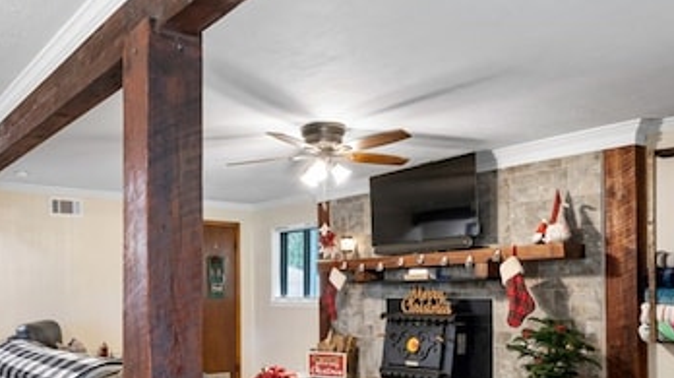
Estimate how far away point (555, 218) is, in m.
4.344
